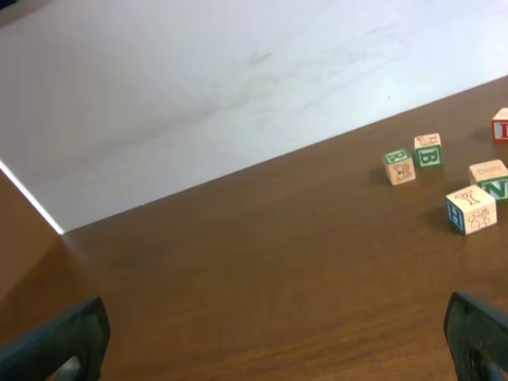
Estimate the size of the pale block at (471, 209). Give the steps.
Actual span ≈ 4.0 cm
Endpoints: (464, 188), (479, 229)
Span in the image = √((479 − 464)² + (229 − 188)²) = 44 px
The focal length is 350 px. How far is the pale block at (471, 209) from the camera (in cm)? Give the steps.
Depth = focal length × actual span / span in the image = 350 × 4.0 / 44 = 31.8 cm
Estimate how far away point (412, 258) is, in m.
0.321
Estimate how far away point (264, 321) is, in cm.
32.5
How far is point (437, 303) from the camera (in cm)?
27.4
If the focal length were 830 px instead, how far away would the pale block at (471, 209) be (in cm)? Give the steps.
Depth = focal length × actual span / span in the image = 830 × 4.0 / 44 = 75.5 cm
